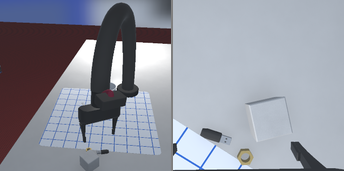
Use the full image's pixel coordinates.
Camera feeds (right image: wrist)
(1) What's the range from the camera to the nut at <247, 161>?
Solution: 18.9 cm
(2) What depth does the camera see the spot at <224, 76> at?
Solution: 19.7 cm
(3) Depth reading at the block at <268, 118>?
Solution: 16.5 cm
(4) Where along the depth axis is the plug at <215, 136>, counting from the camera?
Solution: 17.9 cm
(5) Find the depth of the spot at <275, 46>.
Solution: 21.2 cm
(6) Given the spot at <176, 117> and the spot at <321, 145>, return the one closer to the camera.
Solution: the spot at <176, 117>
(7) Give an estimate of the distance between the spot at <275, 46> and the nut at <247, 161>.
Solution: 14.0 cm
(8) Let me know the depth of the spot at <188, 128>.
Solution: 18.4 cm
